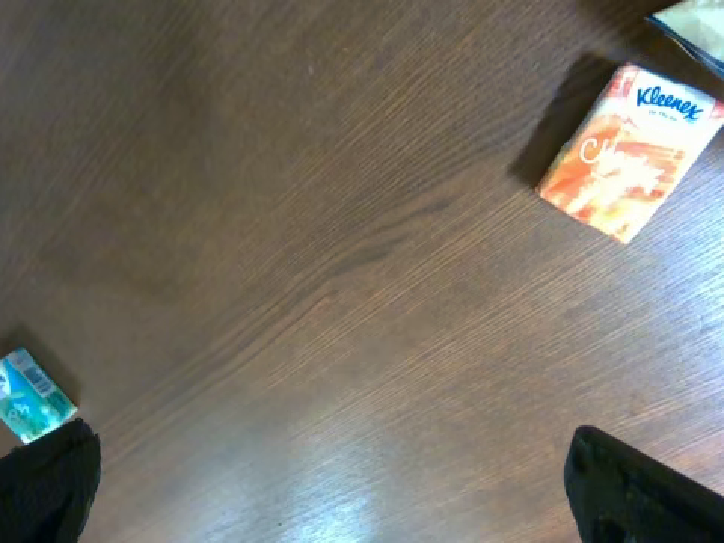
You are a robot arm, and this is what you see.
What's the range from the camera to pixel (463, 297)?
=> 319 millimetres.
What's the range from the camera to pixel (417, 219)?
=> 309 millimetres.
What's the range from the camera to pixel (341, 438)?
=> 378 millimetres.
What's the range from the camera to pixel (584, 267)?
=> 298 millimetres.
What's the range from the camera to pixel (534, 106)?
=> 275 millimetres.
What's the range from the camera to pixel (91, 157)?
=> 342 millimetres.
